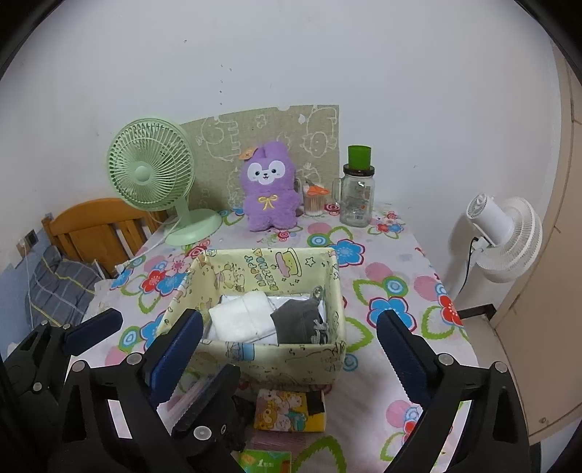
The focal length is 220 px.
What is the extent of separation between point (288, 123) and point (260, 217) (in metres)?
0.26

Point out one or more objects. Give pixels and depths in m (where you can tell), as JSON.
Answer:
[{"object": "grey cloth", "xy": [297, 322], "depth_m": 0.255}, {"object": "white fan", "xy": [506, 237]}, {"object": "purple plush toy", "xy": [269, 193], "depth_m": 0.498}, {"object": "cartoon packet", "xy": [287, 411], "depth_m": 0.191}, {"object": "folded white cloth", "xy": [242, 318], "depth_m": 0.289}, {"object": "pale yellow cartoon-print fabric box", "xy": [269, 358], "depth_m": 0.186}]

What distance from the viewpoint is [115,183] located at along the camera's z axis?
377 mm

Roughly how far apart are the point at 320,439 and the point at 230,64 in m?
0.74

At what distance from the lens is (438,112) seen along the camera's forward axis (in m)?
0.44

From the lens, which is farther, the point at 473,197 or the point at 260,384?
the point at 473,197

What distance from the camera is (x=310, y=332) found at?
0.24 meters

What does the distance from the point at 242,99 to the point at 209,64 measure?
0.15 m

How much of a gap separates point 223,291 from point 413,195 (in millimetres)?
591

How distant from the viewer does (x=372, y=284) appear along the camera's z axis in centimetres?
36.3

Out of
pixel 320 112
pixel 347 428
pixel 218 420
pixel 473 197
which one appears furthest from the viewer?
pixel 473 197

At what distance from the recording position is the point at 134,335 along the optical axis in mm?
300

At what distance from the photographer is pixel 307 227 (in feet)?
1.75

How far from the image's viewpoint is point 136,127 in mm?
315

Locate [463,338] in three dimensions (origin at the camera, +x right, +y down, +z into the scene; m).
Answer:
(0.265, 0.136, 0.244)

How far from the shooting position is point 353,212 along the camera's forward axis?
0.49 meters

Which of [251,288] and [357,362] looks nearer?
[357,362]

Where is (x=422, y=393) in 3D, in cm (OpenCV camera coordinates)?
(4.9, 5.3, 5.9)
